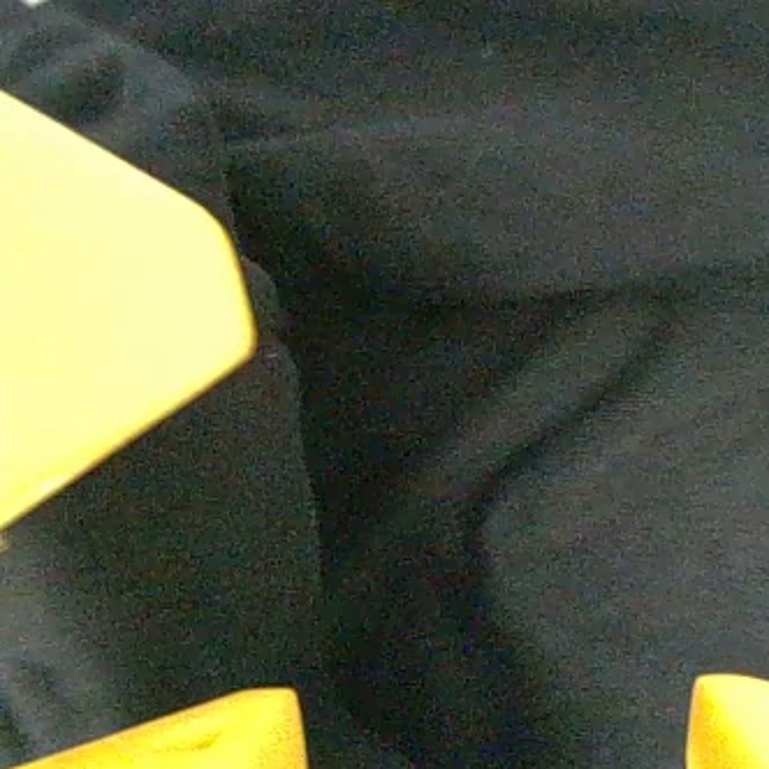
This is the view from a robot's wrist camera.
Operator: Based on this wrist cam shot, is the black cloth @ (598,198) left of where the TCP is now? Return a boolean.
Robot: false
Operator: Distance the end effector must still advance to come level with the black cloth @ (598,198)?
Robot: Close to 0.102 m.
